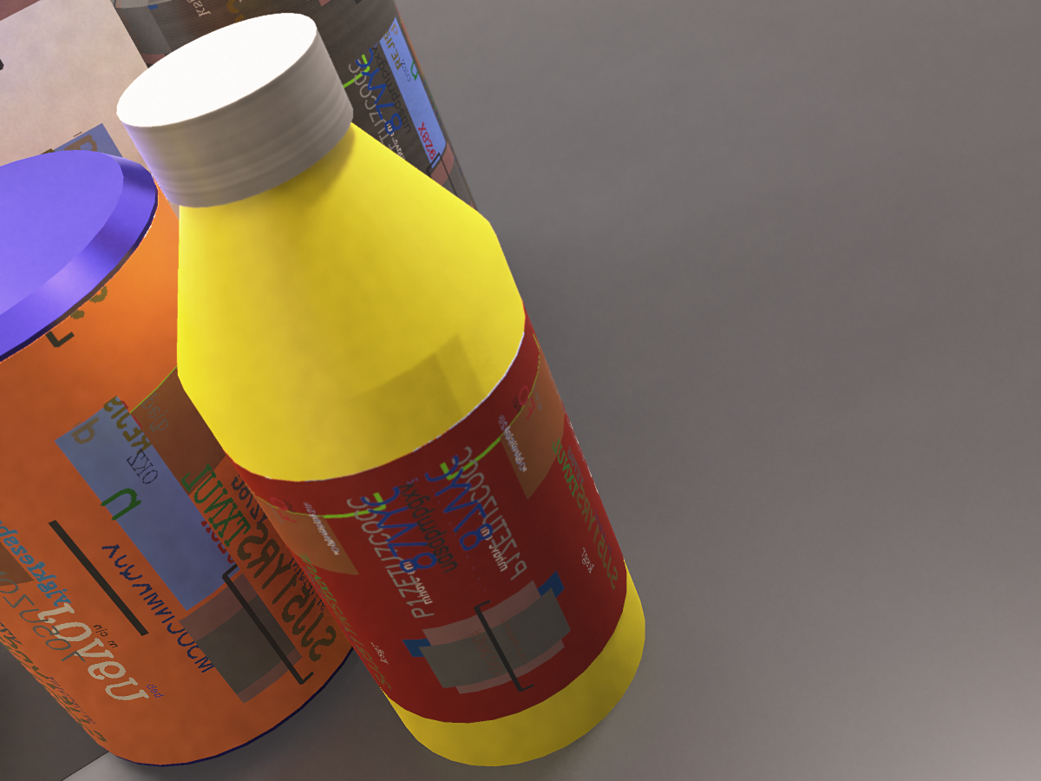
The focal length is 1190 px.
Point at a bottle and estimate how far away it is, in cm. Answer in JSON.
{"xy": [385, 399], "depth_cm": 17.0}
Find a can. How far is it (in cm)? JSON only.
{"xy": [132, 488], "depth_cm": 20.5}
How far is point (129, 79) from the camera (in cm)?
26.9
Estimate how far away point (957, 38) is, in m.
0.374
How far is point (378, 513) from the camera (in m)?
0.183
